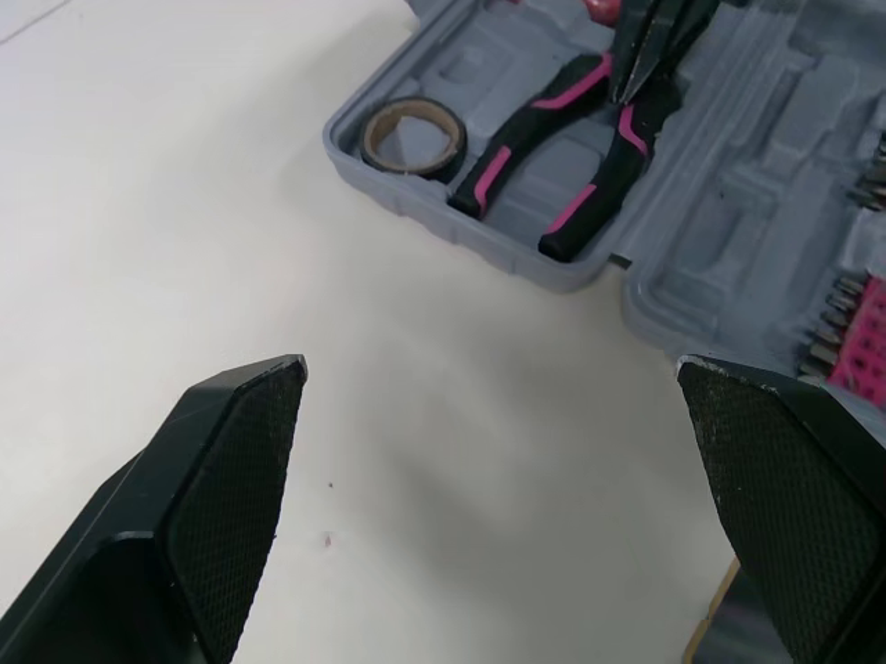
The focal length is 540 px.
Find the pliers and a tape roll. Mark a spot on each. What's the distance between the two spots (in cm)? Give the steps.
Pliers: at (576, 93), depth ≈ 22.0 cm
Tape roll: at (440, 169), depth ≈ 21.3 cm
Gap across the image ≈ 6.5 cm
Depth gap = 22.0 - 21.3 = 0.7 cm
Total distance = √(gap across the image² + depth gap²) = √(6.5² + 0.7²) = 6.5 cm
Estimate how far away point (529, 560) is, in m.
0.162
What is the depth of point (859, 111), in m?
0.218
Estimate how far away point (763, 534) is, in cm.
7.4
